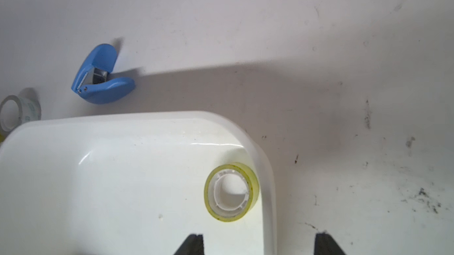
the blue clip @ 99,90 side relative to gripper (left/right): Left.
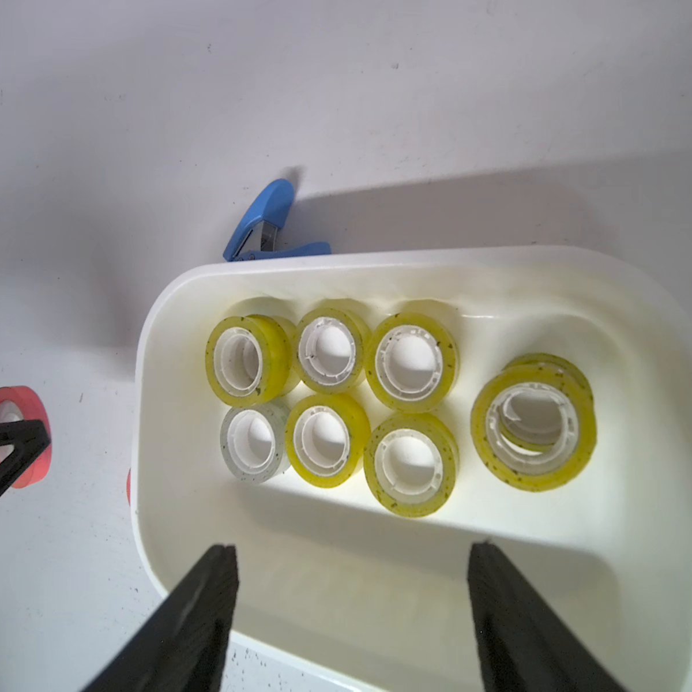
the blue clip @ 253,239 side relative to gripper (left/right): Left.
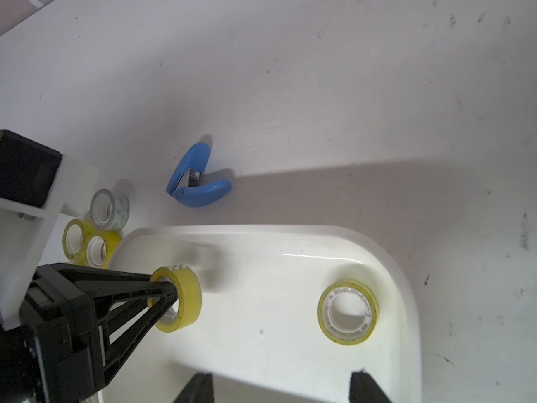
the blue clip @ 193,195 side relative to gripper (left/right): Left.
